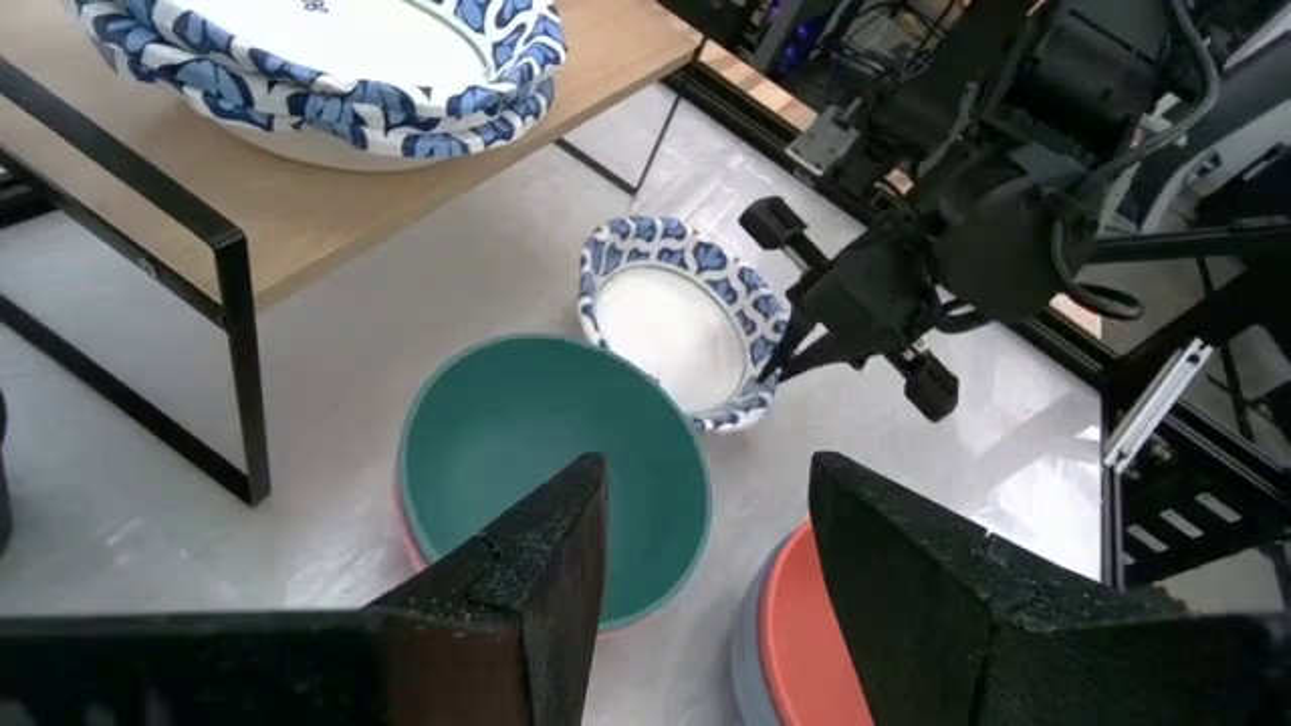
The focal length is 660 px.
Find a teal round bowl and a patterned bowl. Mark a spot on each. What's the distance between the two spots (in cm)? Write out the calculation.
Teal round bowl: at (535, 400), depth: about 34.4 cm
Patterned bowl: at (678, 309), depth: about 51.4 cm
Difference across the image: about 10.4 cm
Depth difference = 51.4 - 34.4 = 17.0 cm
Total distance = sqrt(difference across the image^2 + depth difference^2) = sqrt(10.4^2 + 17.0^2) = 19.9 cm
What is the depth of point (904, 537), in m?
0.075
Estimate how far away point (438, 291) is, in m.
0.443
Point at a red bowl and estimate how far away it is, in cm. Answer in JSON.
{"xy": [813, 684], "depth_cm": 34.2}
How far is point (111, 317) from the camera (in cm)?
34.2
